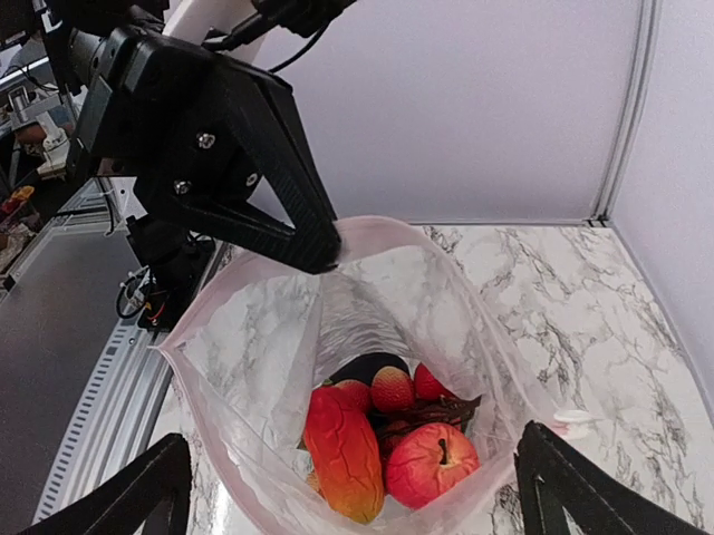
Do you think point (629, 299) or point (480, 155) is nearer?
point (629, 299)

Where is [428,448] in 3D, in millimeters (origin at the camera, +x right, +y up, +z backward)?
(53, -121, -230)

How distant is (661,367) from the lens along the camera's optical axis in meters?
0.38

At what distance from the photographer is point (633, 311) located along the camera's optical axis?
0.46 metres

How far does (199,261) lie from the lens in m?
0.60

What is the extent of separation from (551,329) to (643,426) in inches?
7.12

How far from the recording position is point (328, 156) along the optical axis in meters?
0.66

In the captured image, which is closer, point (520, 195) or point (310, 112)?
point (310, 112)

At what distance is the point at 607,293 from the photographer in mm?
491

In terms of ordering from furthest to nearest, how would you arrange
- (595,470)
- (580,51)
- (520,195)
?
(520,195) → (580,51) → (595,470)

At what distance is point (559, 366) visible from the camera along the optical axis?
1.367 ft

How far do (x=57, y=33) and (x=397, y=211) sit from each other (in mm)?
626

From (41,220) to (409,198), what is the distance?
281.1 cm

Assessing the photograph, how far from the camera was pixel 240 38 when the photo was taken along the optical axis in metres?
0.13

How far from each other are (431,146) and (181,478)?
2.075ft

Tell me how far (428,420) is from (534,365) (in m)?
0.22

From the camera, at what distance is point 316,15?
0.13 meters

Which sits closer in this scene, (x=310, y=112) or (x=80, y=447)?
(x=80, y=447)

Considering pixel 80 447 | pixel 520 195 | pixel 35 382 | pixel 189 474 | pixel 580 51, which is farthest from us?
pixel 520 195

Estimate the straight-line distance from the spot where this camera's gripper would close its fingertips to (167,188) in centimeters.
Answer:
11.5

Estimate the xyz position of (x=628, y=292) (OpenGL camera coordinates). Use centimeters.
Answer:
(43.4, -4.4, -48.6)

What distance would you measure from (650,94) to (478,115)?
322 millimetres

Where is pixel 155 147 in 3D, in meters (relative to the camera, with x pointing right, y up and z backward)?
(-0.075, 0.046, -0.133)

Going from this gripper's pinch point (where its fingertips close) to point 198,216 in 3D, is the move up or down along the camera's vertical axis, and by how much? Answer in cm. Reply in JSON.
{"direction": "up", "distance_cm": 7.0}

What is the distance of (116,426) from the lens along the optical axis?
39.2 cm

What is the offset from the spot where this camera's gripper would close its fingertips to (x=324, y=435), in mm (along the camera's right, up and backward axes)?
(-17, -60, -141)

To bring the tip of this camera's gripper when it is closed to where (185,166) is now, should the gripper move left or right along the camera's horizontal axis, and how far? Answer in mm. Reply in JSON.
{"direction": "left", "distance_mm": 62}
